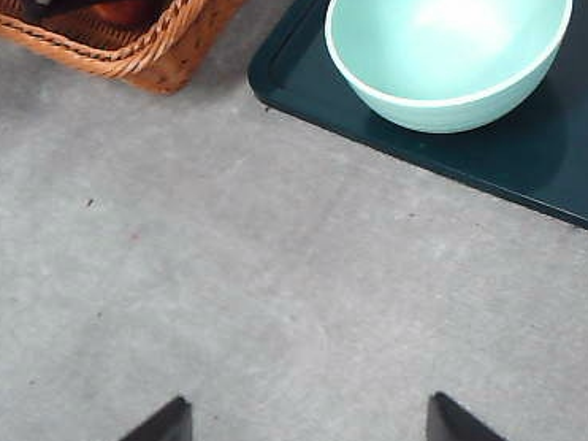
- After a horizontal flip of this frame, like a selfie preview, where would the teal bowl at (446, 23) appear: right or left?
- Left
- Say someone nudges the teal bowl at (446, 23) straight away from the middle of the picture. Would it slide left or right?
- Right
